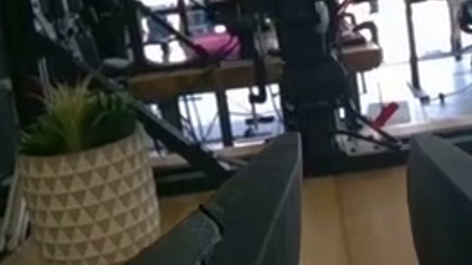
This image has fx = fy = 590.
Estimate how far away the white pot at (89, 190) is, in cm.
57.1
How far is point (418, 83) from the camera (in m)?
4.580
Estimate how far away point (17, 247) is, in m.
0.667
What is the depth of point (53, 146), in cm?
59.0
